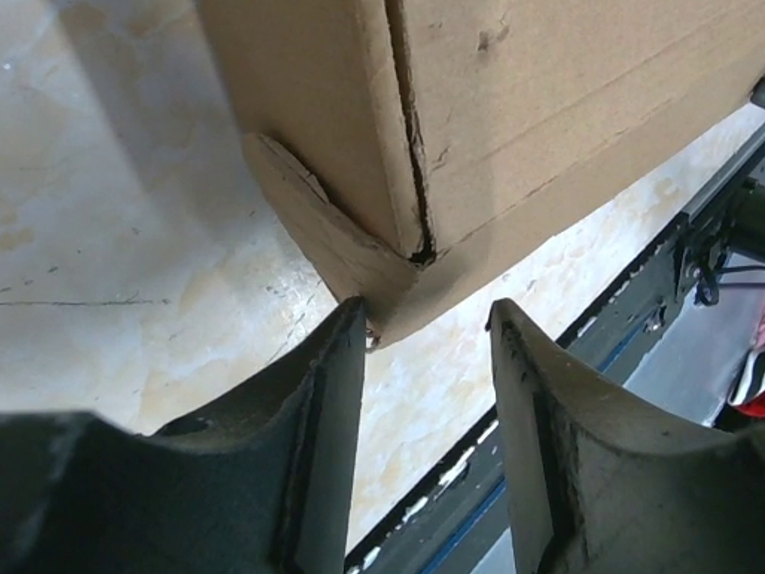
Prompt: How far apart are the fingertips and the brown cardboard box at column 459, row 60? Tell me briefly.
Response: Close to 69 mm.

